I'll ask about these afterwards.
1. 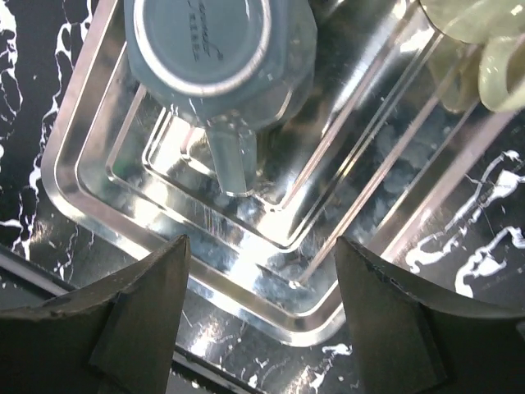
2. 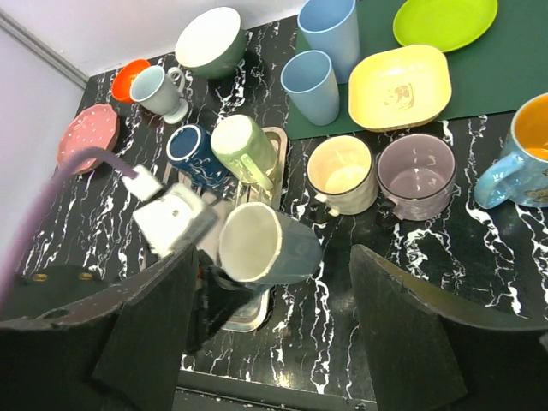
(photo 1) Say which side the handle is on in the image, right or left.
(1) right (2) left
1
